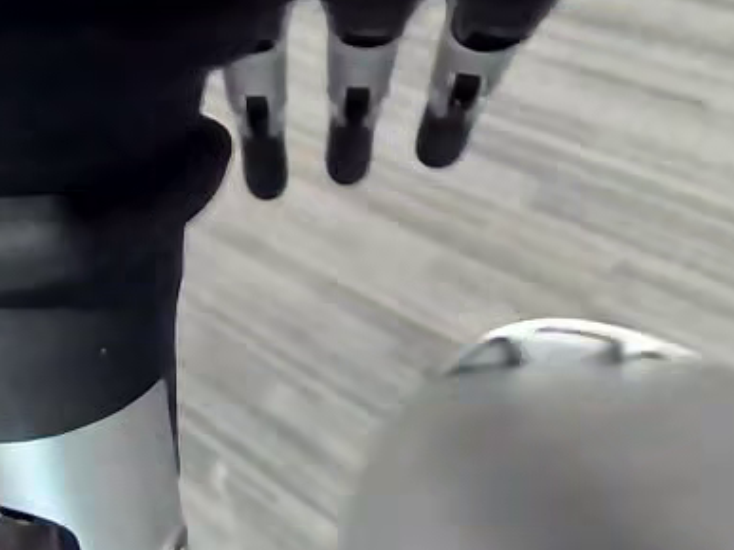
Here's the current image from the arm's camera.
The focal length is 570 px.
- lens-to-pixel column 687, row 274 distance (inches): 24.1
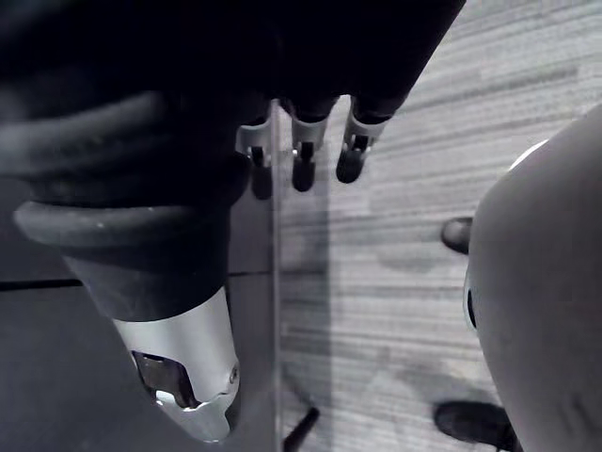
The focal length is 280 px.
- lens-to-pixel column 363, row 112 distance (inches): 4.3
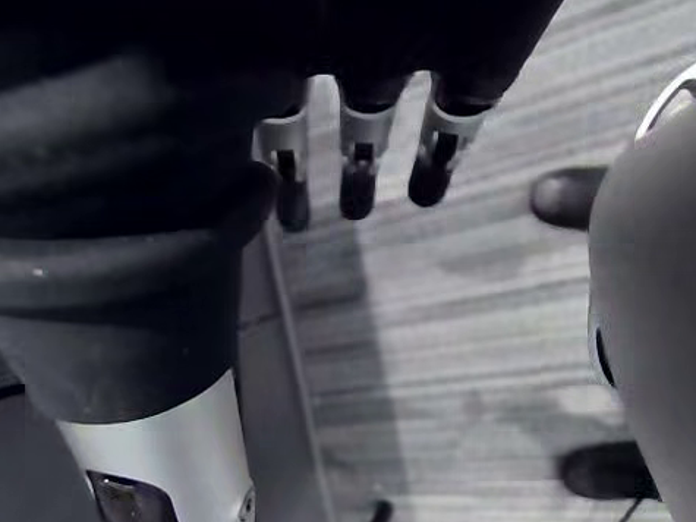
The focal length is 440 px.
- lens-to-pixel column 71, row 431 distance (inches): 2.6
